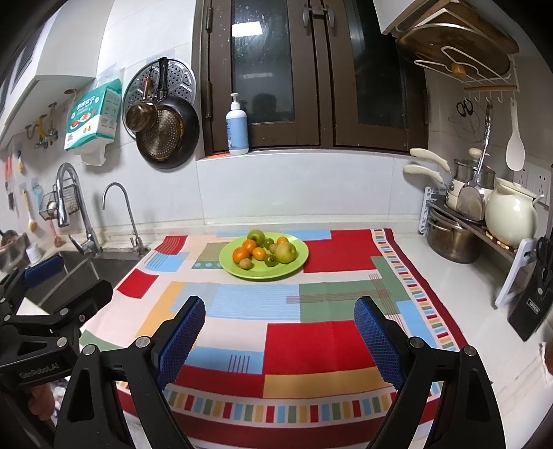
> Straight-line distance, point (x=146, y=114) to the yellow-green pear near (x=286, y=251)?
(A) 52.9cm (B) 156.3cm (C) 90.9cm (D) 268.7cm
A
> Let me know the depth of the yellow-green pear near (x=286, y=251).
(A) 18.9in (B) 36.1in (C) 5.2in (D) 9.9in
A
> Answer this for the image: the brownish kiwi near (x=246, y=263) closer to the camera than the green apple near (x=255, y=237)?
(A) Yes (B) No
A
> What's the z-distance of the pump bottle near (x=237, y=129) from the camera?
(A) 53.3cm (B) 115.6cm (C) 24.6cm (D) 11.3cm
A
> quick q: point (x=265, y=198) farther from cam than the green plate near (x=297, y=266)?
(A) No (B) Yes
B
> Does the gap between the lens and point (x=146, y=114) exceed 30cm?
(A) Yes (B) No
A
